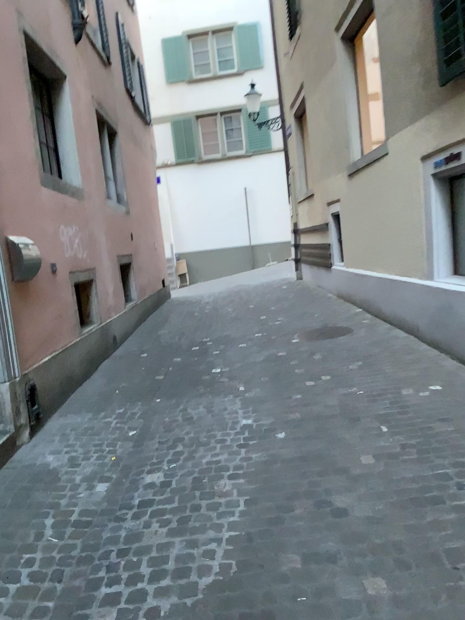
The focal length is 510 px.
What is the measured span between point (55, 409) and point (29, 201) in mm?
1752

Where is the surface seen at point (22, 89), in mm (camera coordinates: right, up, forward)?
(-1749, 1782, 4297)

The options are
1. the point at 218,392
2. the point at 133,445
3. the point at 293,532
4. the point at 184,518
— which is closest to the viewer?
the point at 293,532

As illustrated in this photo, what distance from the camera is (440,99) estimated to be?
169 inches

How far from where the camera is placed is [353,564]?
210cm

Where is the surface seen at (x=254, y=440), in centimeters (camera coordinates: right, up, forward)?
(15, -91, 340)

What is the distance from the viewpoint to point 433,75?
13.9 feet

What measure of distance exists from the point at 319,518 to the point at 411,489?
0.51m

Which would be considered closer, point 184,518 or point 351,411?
point 184,518

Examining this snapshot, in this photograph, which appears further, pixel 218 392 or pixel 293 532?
pixel 218 392

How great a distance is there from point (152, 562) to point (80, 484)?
36.4 inches

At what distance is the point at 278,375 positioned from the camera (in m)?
4.77

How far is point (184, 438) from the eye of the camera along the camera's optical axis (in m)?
3.59

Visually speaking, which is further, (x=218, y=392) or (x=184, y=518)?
(x=218, y=392)

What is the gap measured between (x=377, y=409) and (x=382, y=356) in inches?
56.9

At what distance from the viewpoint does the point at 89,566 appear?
230 cm

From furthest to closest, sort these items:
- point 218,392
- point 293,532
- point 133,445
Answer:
point 218,392, point 133,445, point 293,532

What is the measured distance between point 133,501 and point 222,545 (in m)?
0.68

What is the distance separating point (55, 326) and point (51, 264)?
0.59 meters

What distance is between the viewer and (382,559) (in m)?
2.10

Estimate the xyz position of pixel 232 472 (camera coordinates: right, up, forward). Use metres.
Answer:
(0.01, -0.98, 3.00)

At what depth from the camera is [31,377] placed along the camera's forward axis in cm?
381

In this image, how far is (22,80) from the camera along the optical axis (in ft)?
14.3
